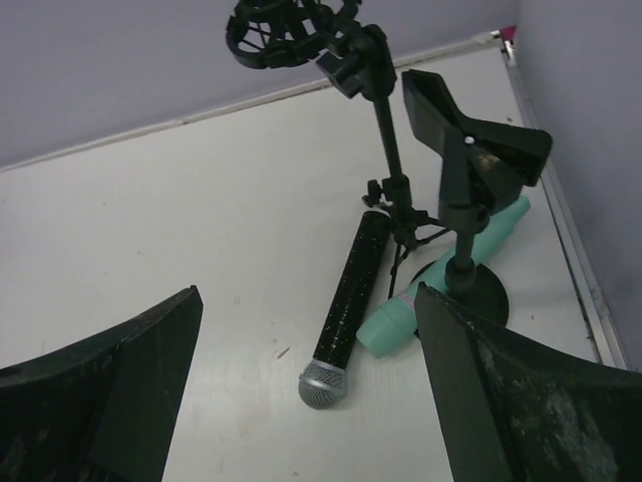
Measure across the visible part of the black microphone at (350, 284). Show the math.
Actual size: about 23.0 cm
Edge pixels: (316, 408), (371, 211)
Size in the image = sqrt((371 - 316)^2 + (408 - 211)^2) = 205 px
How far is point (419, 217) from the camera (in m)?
0.391
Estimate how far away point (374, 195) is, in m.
0.343
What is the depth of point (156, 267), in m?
0.574
